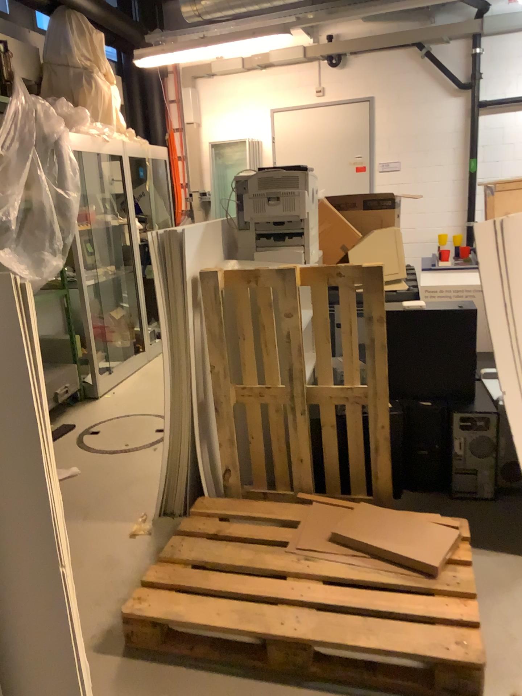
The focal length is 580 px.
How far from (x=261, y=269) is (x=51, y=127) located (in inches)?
87.9

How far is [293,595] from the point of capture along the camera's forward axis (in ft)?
6.63

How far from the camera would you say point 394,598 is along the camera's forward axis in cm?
198

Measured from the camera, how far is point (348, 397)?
2611mm

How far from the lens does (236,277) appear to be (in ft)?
8.67

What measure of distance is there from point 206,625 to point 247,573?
11.0 inches

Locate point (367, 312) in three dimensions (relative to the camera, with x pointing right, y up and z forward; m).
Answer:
(0.47, 0.12, 2.52)

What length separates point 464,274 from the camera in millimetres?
3943

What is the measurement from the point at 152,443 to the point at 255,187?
1.73m

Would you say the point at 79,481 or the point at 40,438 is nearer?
the point at 40,438

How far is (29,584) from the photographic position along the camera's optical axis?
4.14ft

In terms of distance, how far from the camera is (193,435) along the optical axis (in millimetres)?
2799

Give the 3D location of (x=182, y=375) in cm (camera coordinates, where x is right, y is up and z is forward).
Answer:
(-37, -16, 271)

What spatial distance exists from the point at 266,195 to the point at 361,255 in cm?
113

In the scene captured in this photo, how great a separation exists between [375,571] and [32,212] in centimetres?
307

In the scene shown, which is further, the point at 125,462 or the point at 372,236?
the point at 372,236

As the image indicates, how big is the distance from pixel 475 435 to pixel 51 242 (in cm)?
303

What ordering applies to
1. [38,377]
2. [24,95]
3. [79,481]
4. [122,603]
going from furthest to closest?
[24,95], [79,481], [122,603], [38,377]

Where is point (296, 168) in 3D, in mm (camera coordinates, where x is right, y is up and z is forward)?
(192, 903, 3029)

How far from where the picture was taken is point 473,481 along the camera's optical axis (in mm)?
2777

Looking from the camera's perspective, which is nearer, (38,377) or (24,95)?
(38,377)

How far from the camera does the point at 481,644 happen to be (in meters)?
1.91

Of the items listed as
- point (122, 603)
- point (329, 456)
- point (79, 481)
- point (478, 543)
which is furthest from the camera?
point (79, 481)
